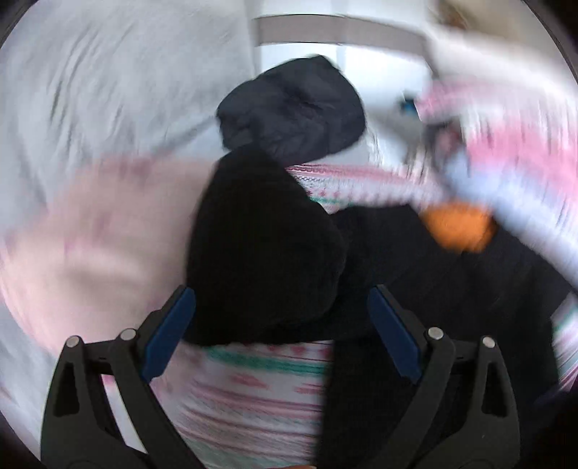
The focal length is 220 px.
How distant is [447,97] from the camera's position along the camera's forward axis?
33.8 cm

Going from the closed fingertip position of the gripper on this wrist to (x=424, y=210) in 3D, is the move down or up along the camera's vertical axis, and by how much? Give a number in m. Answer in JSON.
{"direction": "up", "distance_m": 0.070}

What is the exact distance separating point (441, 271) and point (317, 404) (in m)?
0.233

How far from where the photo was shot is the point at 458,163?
1.139 ft

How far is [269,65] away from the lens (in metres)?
1.550

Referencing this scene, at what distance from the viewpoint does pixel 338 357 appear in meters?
0.190

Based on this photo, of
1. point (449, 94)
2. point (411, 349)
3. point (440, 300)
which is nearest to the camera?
point (411, 349)

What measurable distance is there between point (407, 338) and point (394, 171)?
0.544 metres

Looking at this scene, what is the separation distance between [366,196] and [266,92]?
0.372m

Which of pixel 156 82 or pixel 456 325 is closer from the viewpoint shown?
pixel 456 325

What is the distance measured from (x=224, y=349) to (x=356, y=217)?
0.804 ft

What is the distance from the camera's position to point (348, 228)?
29.7 cm

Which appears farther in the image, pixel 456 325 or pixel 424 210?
pixel 424 210

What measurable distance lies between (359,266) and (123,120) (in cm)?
58.4

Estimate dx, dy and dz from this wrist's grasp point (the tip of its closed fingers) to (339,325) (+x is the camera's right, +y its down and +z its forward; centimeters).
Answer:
(6.1, 6.4, 7.9)

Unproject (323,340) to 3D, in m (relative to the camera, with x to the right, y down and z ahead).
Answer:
(0.044, 0.116, 0.208)

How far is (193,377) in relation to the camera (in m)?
0.182

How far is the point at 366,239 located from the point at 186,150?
0.543m

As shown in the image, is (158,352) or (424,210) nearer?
(158,352)

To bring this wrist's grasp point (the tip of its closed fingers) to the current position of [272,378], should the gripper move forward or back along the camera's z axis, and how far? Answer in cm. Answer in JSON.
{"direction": "forward", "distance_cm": 5.8}

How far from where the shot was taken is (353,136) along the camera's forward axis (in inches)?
22.03

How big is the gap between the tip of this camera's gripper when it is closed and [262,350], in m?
0.126

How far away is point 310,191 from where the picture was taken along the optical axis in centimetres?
43.7

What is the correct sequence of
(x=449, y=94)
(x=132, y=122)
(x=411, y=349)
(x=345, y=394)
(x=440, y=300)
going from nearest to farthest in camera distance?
(x=411, y=349)
(x=345, y=394)
(x=440, y=300)
(x=449, y=94)
(x=132, y=122)

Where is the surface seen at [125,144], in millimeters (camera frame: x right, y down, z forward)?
(-373, -204, 411)

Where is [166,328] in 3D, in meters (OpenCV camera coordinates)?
(-0.047, 0.041, 0.077)

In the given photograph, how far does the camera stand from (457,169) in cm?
35.5
